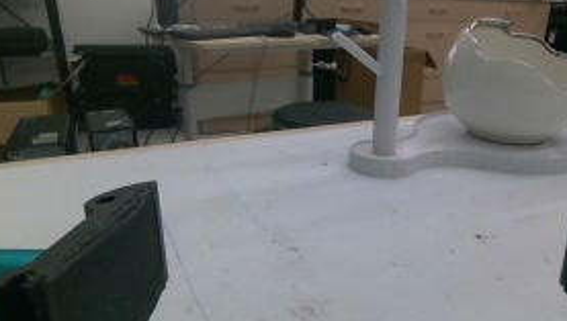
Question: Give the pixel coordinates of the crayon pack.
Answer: There isn't a crayon pack in this view.

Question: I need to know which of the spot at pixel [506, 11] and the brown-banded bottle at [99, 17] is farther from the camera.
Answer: I can't see the brown-banded bottle here.

